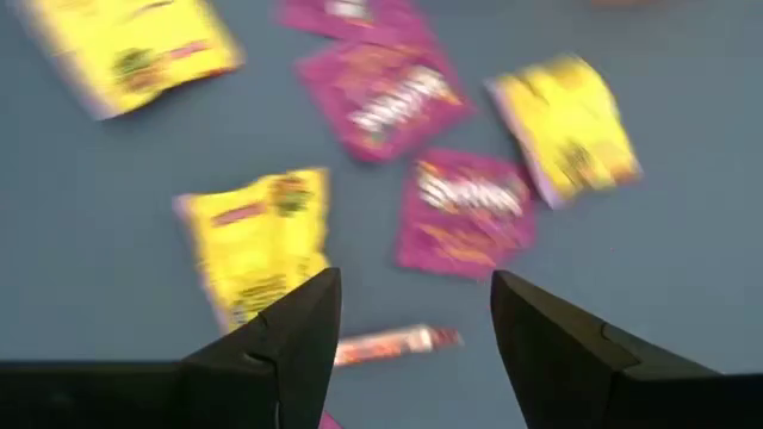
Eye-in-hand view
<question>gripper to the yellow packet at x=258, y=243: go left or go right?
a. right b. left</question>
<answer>b. left</answer>
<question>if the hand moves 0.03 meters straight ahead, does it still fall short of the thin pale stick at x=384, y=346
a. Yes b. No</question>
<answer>a. Yes</answer>
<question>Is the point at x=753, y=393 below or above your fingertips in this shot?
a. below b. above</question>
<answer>a. below</answer>
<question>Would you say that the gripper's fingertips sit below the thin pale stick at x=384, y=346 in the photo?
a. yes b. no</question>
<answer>b. no</answer>
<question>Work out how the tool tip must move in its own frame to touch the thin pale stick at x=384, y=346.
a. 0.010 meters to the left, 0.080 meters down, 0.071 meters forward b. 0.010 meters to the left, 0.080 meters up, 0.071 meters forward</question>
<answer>a. 0.010 meters to the left, 0.080 meters down, 0.071 meters forward</answer>
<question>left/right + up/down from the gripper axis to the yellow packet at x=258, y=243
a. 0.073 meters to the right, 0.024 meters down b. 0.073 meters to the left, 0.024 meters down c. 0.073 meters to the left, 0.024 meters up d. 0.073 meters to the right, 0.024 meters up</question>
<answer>b. 0.073 meters to the left, 0.024 meters down</answer>
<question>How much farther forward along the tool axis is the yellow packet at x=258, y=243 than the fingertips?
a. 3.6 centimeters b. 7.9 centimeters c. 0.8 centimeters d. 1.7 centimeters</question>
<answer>b. 7.9 centimeters</answer>
